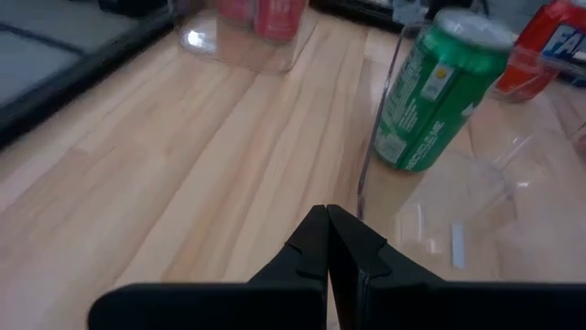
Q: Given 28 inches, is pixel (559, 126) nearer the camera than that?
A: Yes
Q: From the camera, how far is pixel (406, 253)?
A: Approx. 22.4 centimetres
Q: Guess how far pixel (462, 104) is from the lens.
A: Approx. 21.7 centimetres
